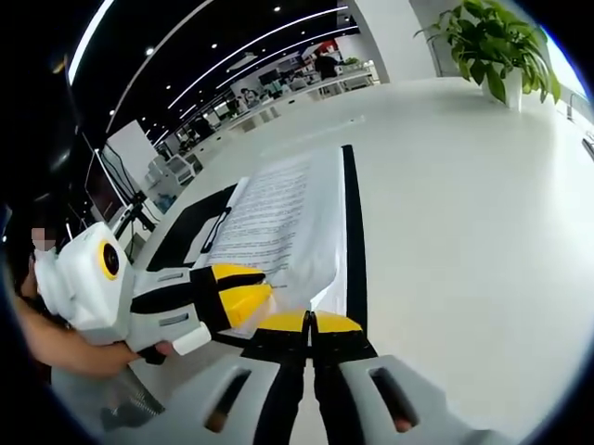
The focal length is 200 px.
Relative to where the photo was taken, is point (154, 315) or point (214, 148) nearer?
point (154, 315)

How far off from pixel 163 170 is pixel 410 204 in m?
3.821

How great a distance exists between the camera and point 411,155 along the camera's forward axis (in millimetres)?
230

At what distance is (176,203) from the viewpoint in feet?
2.052

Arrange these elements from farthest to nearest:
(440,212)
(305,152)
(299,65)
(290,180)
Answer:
(299,65) → (305,152) → (290,180) → (440,212)

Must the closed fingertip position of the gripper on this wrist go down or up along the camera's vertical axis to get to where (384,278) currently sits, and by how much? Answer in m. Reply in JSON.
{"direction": "up", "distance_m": 0.022}

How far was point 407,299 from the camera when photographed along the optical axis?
0.118 meters

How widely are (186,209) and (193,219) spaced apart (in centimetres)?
13.3

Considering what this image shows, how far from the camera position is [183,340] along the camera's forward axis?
9.6 centimetres

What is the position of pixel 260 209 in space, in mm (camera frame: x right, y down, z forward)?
(-62, -25, 266)

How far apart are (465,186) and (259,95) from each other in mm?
6000

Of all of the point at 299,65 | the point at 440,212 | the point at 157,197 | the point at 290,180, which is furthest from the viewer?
the point at 299,65

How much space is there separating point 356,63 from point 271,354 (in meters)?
5.034

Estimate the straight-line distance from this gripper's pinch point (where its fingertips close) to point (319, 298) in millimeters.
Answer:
14

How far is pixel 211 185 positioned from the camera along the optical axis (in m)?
0.528

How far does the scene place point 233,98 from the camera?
4481 mm

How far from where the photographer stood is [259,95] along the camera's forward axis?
4603 millimetres

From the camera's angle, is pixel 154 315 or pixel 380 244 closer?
pixel 154 315

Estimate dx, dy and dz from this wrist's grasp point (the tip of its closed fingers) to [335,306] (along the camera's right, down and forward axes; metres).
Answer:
(0.018, -0.005, 0.004)

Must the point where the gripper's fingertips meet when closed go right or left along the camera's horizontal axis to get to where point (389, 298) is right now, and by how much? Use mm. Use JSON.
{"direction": "right", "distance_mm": 57}

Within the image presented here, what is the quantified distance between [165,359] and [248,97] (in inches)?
237.83

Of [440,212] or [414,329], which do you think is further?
[440,212]

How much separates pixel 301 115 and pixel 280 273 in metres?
0.757

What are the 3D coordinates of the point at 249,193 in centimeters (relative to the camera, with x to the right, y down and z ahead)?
(-9.3, -5.6, 31.3)

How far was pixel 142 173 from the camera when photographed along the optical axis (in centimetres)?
292.3

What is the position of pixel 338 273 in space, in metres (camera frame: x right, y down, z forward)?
(0.026, 0.035, 0.145)

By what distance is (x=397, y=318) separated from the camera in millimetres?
112
